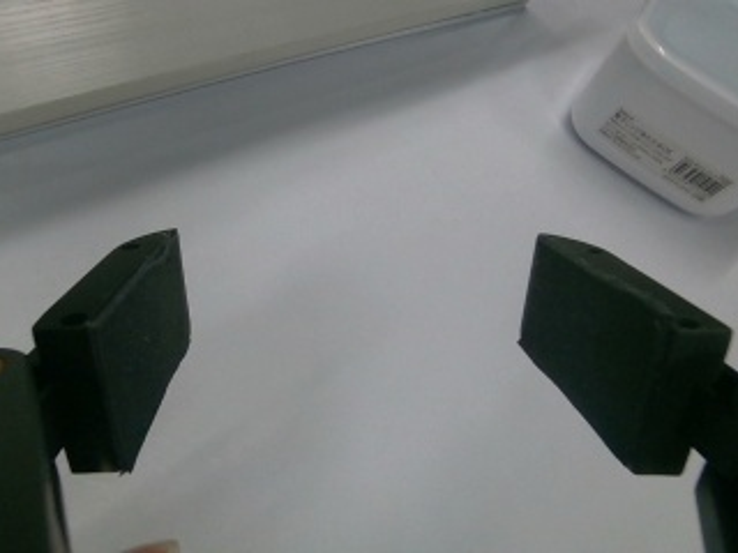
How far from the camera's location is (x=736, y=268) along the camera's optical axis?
0.954 feet

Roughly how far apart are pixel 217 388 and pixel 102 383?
0.324 feet

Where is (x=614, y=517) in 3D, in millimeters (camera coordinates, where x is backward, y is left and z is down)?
(-191, -89, 88)

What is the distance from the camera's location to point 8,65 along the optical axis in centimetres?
18.4

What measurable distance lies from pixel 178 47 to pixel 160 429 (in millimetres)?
170

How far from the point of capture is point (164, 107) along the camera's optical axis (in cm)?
21.9

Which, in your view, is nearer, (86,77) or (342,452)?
(342,452)

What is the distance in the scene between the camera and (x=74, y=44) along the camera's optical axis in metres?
0.20

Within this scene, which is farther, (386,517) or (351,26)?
(351,26)

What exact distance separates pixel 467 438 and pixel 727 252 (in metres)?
0.21

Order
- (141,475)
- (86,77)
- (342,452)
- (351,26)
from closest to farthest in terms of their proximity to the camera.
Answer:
(141,475) < (342,452) < (86,77) < (351,26)

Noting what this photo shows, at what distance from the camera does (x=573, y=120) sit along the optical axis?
1.009 ft

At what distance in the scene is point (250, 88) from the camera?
0.24 m

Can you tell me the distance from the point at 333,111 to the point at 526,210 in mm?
110

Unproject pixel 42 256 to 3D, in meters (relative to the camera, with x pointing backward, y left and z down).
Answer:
(-0.166, 0.116, -0.007)

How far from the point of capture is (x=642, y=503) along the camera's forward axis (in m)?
0.20

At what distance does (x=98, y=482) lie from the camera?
0.453ft

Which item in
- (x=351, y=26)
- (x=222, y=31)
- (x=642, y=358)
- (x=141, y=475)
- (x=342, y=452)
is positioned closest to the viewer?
(x=642, y=358)

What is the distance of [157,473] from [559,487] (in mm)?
140

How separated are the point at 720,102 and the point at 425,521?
0.24 metres

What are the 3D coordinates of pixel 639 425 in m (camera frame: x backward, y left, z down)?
(-0.084, -0.043, 0.024)

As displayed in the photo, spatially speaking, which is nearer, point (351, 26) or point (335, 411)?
point (335, 411)

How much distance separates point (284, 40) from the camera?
0.808 ft
